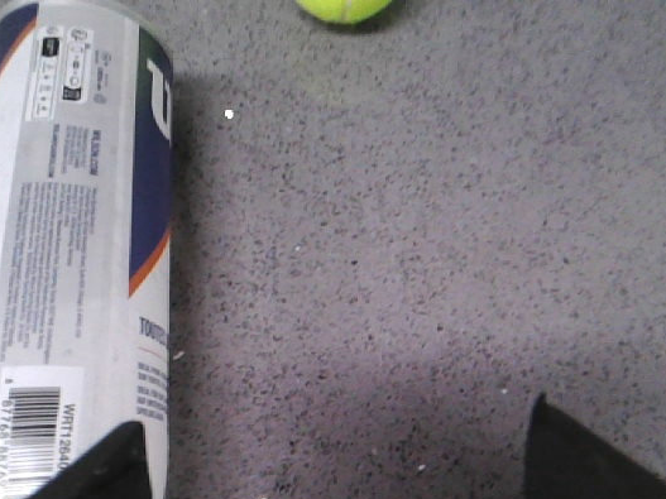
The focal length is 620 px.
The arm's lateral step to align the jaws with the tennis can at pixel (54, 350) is 8.7 centimetres to the left.
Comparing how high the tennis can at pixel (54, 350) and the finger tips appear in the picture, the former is higher.
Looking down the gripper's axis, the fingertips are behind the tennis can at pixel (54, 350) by 7.5 centimetres.
